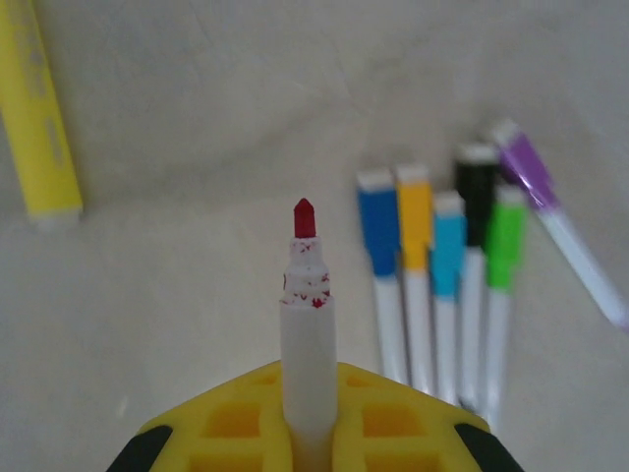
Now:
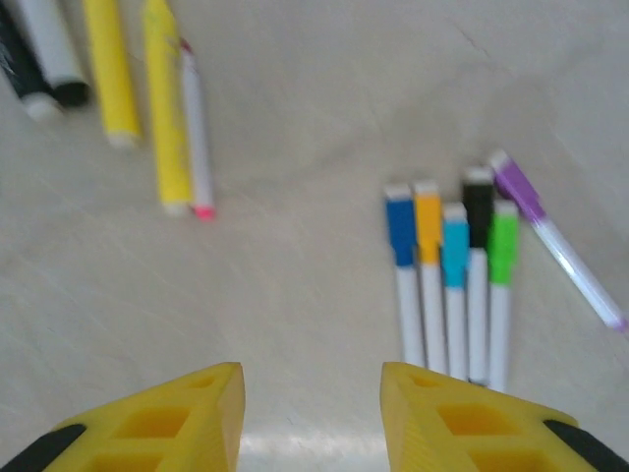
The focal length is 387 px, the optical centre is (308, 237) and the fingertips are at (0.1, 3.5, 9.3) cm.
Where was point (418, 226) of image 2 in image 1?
[402, 224]
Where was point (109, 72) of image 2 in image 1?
out of view
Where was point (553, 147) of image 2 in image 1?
[566, 111]
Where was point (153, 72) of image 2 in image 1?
out of view
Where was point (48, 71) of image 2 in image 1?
out of view
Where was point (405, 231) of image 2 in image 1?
[385, 231]
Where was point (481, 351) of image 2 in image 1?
[474, 367]
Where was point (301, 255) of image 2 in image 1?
[248, 268]
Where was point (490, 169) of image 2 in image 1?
[494, 145]
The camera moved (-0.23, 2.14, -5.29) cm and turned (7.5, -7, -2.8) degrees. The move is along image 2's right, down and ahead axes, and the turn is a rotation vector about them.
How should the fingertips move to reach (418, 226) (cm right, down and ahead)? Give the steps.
Same point in image 1: (402, 224)
Lens distortion: small
Corrected for the turn = (402, 224) rotated by (-7.5, 7, 2.8) degrees = (454, 281)
Disparity in y = 281 - 226 = 55 px
Pixels from centre = 281 - 237 = 44 px
Depth = (focal length * move down - pixels from centre * move ahead) / disparity = (387 * 2.14 - 44 * (-5.29)) / 55 = (828.18 - (-232.76)) / 55 = 1060.94 / 55 = 19.3 cm
Right of the camera = (x - centre x) * depth / focal length = (418 - 308) * 19.3 / 387 = 5.5 cm
Down from the camera = (y - centre y) * depth / focal length = (226 - 237) * 19.3 / 387 = -0.5 cm
Offset = (right, down, depth) - fingertips = (5.5, -0.5, 19.3) - (0.1, 3.5, 9.3) = (5.4, -4.0, 10.0) cm
Between the fingers? no
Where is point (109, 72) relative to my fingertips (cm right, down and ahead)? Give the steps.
Same point in image 1: out of view, so can't triangulate
Depth: about 17.9 cm
Right of the camera = (x - centre x) * depth / focal length = (109 - 308) * 17.9 / 387 = -9.2 cm
Down from the camera = (y - centre y) * depth / focal length = (72 - 237) * 17.9 / 387 = -7.6 cm
Offset = (right, down, depth) - fingertips = (-9.2, -7.6, 17.9) - (0.1, 3.5, 9.3) = (-9.3, -11.1, 8.6) cm
Between the fingers? no
